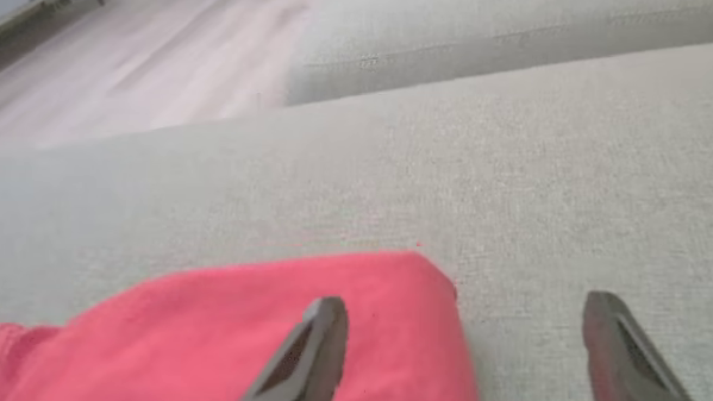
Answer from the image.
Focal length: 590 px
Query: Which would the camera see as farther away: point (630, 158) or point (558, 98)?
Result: Point (558, 98) sits farther back.
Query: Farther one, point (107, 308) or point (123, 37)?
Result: Point (123, 37) is the more distant one.
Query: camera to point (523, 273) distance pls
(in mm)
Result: Depth: 240 mm.
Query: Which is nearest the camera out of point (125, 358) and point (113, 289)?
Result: Going with point (125, 358).
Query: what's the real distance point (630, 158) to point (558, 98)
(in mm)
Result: Estimated: 89 mm.
